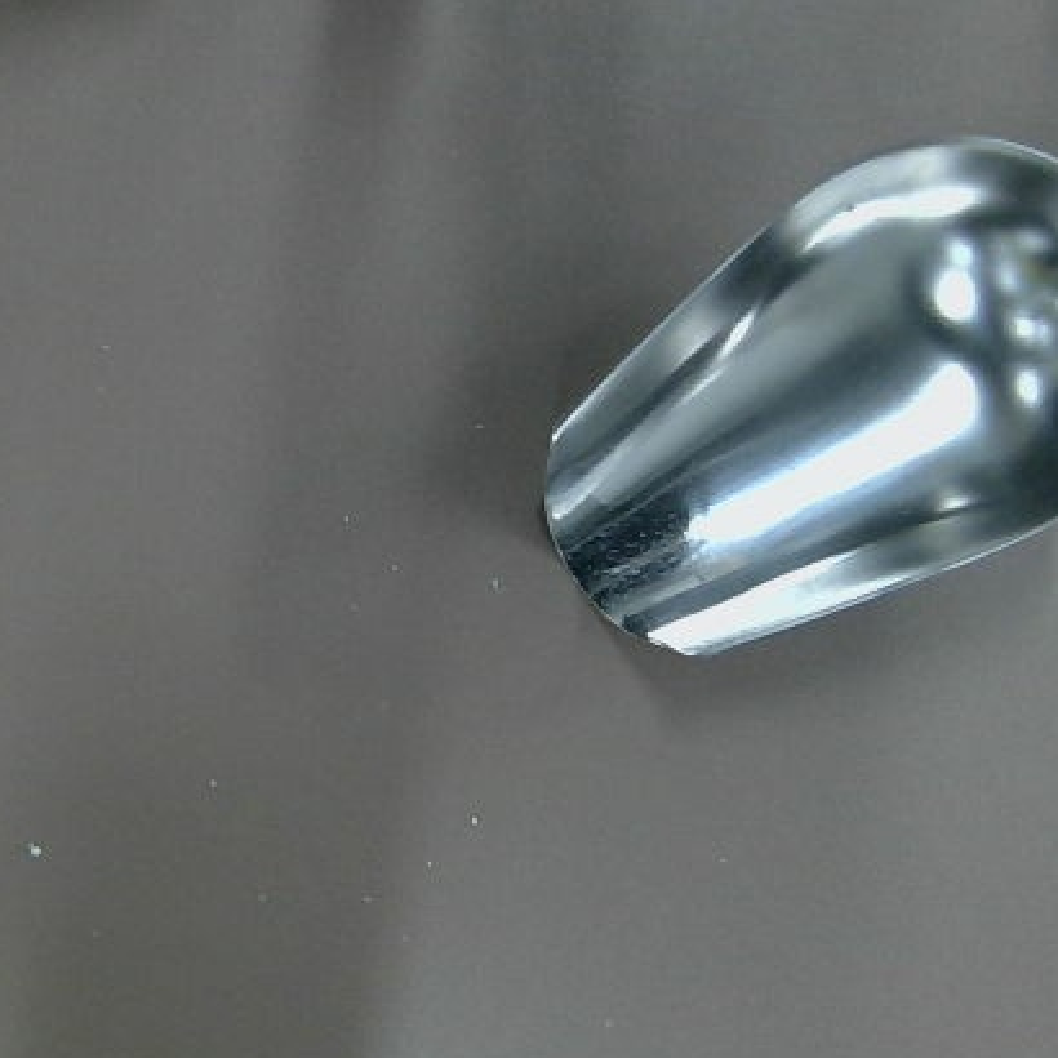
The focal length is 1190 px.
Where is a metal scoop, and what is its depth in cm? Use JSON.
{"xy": [917, 367], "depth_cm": 28.7}
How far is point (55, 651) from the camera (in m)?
0.323
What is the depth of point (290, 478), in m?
0.323
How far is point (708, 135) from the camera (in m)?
0.323
